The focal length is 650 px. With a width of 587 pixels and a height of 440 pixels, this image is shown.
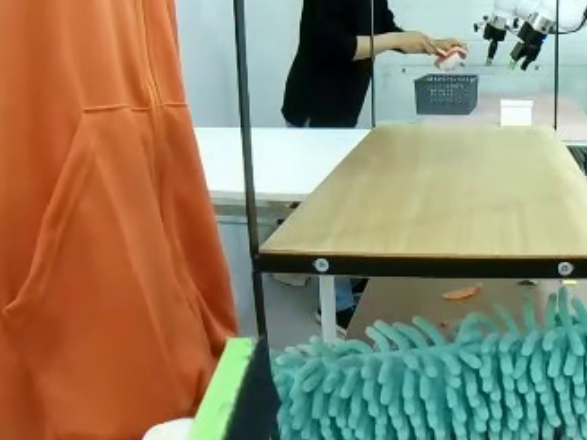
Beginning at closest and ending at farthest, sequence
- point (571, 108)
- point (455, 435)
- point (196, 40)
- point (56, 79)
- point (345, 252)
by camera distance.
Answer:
1. point (345, 252)
2. point (455, 435)
3. point (56, 79)
4. point (571, 108)
5. point (196, 40)

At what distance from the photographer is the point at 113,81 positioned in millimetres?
496

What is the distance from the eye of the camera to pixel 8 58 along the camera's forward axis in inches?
16.32

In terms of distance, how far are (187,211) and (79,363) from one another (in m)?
0.21

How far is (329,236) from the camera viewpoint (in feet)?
1.18

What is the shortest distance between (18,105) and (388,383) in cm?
30.9

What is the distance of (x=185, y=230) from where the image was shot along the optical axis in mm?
644

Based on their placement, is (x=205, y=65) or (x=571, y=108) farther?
(x=205, y=65)

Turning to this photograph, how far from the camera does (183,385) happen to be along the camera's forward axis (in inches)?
22.13

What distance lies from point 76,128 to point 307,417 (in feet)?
0.86

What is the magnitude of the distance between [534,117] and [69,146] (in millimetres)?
1742

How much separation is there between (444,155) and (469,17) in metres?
3.08

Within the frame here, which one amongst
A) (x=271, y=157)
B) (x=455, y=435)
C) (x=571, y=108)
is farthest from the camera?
(x=571, y=108)

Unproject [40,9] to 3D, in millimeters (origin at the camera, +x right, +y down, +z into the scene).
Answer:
(-188, -146, 431)

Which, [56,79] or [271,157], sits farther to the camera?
[271,157]

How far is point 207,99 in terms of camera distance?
2.45 m

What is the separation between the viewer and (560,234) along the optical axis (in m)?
0.33

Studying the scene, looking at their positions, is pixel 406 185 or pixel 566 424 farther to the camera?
pixel 406 185

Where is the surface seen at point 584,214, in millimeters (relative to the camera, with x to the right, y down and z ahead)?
(173, -2, 360)

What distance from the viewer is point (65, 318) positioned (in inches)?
18.40

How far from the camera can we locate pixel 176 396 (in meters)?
0.54

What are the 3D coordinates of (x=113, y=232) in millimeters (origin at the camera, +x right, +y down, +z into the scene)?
(-137, 11, 483)

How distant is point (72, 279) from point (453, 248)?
28.6 centimetres
